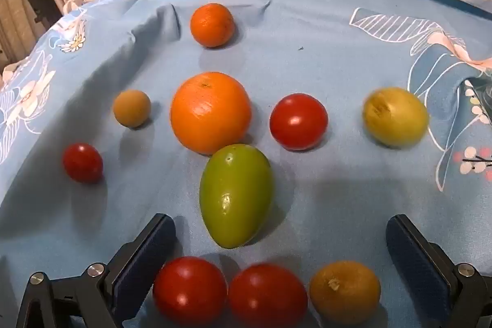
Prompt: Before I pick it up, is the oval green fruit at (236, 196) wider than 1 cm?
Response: Yep

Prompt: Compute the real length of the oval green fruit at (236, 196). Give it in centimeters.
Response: 4.5 cm

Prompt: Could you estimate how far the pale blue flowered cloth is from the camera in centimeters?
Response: 20.7 cm

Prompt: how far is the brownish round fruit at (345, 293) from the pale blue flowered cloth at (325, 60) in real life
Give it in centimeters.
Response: 18.2 cm

